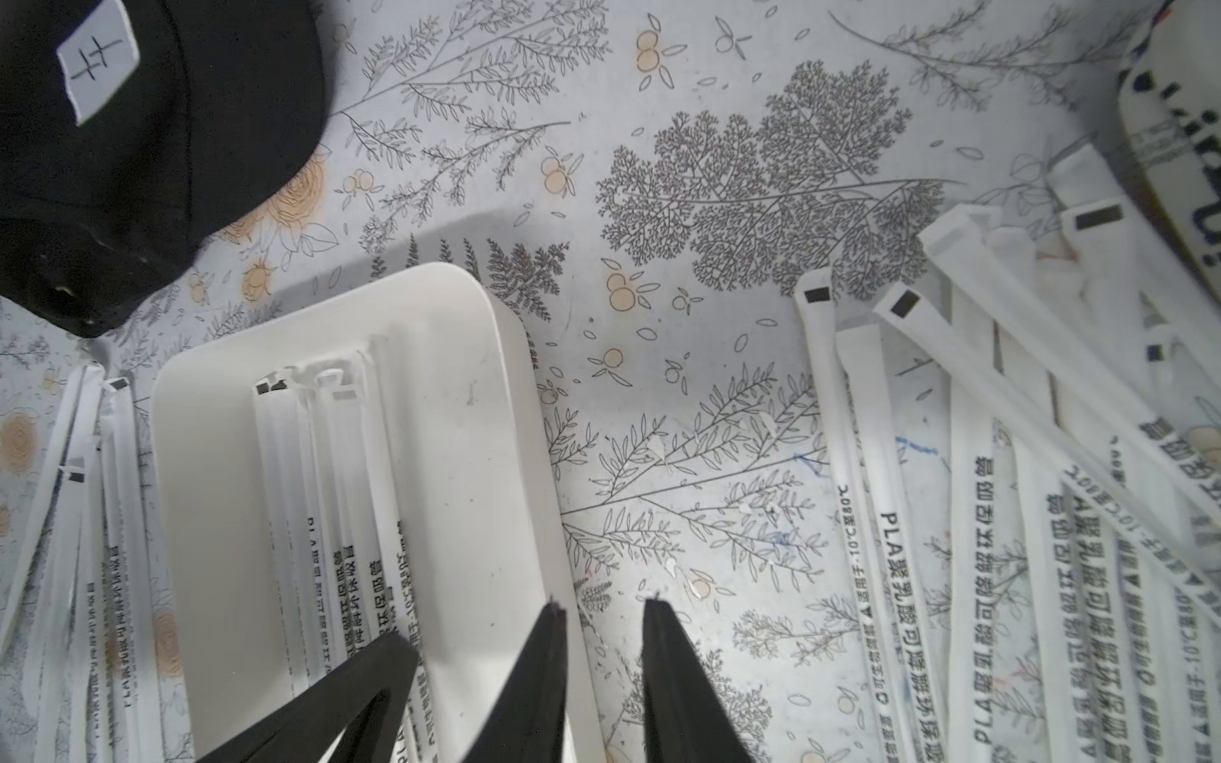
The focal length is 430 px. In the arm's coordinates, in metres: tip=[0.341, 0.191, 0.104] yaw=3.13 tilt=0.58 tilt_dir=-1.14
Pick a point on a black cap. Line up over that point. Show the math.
Black cap: at (121, 186)
Where the gripper would land: (663, 522)
Gap right in the image ~ -0.261 m
Gap up in the image ~ 0.146 m
Image right, in the arm's axes = (cos(yaw), sin(yaw)) = (cos(3.13), sin(3.13)) = (-1.000, 0.012)
Image up, in the arm's axes = (-sin(yaw), cos(yaw)) = (-0.012, -1.000)
Move = gap right * image right + gap up * image up = -0.261 * (-1.000, 0.012) + 0.146 * (-0.012, -1.000) = (0.259, -0.149) m
Goal = tip + move = (0.341, 0.191) + (0.259, -0.149) = (0.600, 0.042) m
Distance to move = sqrt(0.259**2 + (-0.149)**2) = 0.299 m
Lined up to begin with (within 0.02 m)? 0.299 >= 0.02, so no
